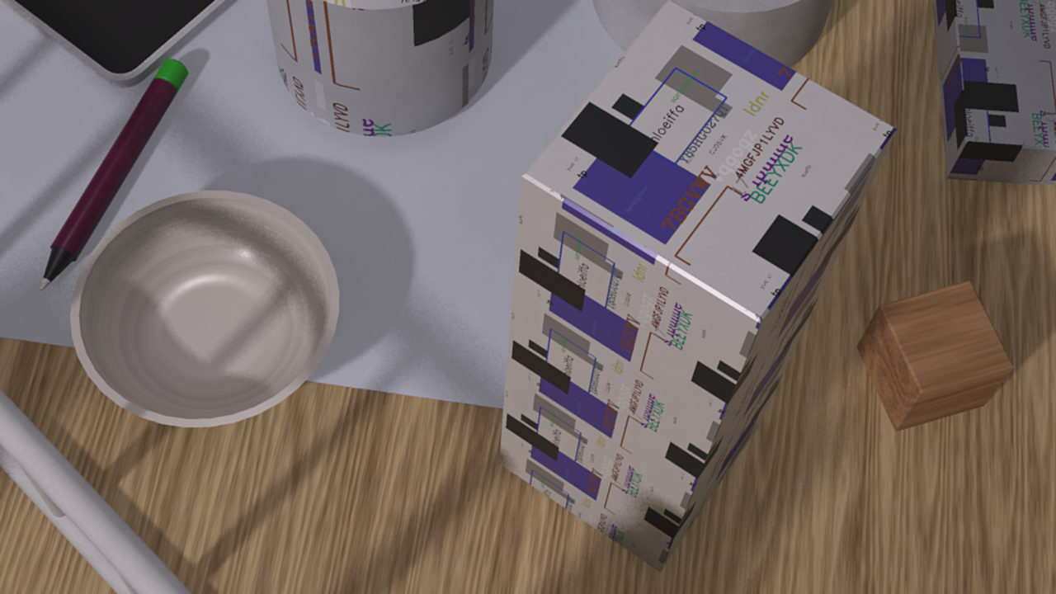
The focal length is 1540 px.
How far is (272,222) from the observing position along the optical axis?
553 millimetres

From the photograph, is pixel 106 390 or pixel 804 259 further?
pixel 106 390

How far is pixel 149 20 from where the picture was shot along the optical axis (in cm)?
60.8

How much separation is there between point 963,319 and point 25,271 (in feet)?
1.105

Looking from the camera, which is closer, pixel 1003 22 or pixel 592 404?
pixel 592 404

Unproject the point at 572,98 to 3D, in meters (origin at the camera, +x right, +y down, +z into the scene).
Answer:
(0.018, -0.079, 0.609)

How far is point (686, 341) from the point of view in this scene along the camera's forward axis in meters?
0.381

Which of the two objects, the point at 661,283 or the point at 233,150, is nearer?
the point at 661,283

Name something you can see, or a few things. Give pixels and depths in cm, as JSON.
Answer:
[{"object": "cube", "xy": [933, 355], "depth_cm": 52.5}, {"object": "pen", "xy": [115, 168], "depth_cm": 57.4}]

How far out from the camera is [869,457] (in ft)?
1.788

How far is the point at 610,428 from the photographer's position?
45.3cm

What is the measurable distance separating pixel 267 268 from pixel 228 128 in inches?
2.72

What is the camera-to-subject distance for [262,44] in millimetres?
615

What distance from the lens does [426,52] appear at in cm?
54.9

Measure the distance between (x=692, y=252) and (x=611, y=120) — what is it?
0.133 feet

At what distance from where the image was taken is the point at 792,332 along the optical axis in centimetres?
44.7

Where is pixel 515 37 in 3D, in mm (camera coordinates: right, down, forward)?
(-5, -105, 622)

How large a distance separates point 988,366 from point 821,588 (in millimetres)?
95
